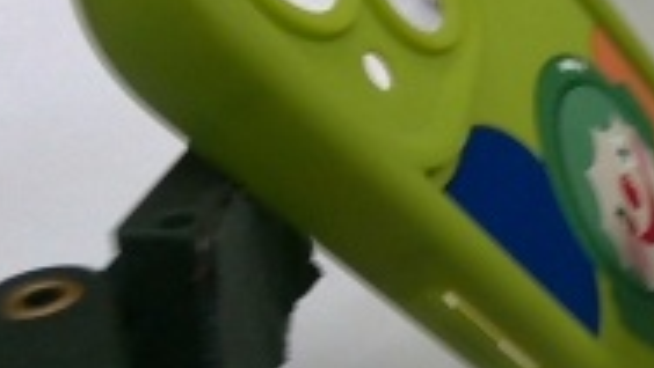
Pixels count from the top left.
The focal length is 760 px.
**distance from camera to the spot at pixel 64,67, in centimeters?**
35.4 cm

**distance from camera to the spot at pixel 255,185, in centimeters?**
6.8 cm

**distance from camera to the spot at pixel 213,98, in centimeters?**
7.0 cm

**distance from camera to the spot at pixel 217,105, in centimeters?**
7.0 cm

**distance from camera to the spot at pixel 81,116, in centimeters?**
33.2 cm

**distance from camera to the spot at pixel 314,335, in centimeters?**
26.7 cm

